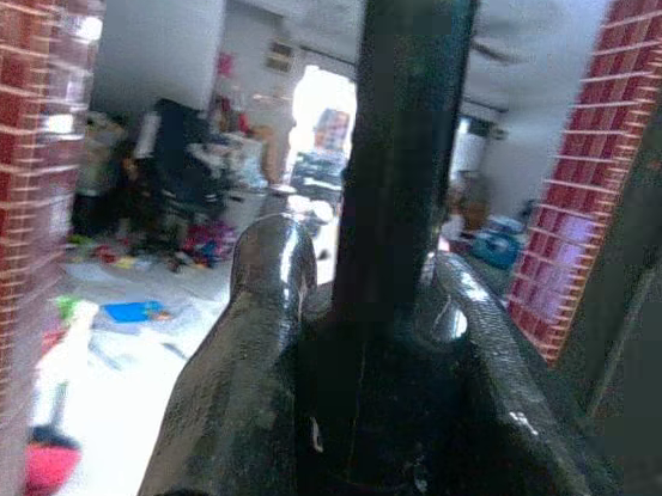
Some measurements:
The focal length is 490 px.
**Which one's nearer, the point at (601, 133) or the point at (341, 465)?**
the point at (341, 465)

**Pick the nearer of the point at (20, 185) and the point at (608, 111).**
the point at (20, 185)

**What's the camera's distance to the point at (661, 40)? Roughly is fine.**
74 centimeters

